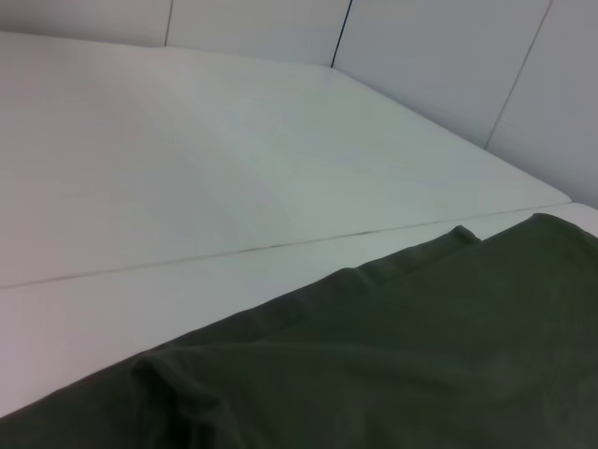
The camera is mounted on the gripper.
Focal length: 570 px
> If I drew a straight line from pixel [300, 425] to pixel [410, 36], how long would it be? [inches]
~36.9 inches
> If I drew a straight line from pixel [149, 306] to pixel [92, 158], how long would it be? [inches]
~8.8 inches
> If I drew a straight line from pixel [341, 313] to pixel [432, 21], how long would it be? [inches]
~31.6 inches
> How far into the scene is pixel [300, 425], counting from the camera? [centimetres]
~31.6 centimetres
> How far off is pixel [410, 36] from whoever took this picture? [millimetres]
~1092 millimetres
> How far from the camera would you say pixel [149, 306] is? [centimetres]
~37.1 centimetres
